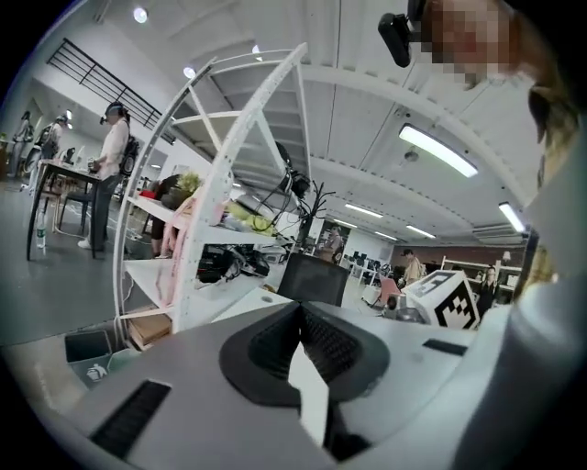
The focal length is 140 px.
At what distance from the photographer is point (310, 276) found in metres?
1.027

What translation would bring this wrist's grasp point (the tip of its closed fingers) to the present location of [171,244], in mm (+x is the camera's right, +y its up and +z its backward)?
(-412, 19, -251)

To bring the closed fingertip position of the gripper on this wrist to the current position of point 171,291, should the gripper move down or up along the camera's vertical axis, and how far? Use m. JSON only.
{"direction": "down", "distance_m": 0.119}

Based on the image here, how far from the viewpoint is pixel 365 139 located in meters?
1.899

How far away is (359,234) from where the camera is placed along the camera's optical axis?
15.946 ft

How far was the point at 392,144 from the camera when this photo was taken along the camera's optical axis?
68.81 inches

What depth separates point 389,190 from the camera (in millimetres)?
2757

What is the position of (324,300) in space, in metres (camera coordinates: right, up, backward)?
(0.206, -0.490, -0.957)

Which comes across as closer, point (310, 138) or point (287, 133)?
point (287, 133)

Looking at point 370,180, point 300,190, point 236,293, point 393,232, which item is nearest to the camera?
point 236,293

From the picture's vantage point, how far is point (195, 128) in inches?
19.94

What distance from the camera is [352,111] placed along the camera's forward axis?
58.16 inches

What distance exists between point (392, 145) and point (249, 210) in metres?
2.403

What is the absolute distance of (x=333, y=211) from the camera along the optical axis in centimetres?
502.1

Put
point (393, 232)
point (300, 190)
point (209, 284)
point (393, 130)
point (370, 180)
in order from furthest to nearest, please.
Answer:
point (393, 232) → point (370, 180) → point (393, 130) → point (300, 190) → point (209, 284)

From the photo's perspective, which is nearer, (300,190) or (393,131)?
(300,190)

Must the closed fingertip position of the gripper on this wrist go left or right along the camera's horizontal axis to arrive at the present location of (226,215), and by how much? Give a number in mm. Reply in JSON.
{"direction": "left", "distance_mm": 301}

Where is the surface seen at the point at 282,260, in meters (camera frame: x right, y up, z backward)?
(-0.214, -0.395, -2.069)

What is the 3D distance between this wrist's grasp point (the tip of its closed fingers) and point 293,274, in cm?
94.6

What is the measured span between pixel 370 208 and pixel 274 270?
4440 millimetres

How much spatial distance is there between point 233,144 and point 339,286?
3.521 feet

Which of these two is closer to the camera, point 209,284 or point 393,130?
point 209,284

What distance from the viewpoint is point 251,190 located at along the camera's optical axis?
153.6cm

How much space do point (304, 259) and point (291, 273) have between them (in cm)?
14.9

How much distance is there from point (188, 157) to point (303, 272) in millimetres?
5810

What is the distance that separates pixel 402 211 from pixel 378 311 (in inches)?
122.20

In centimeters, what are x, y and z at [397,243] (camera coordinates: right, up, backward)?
(385.3, -36.6, -461.2)
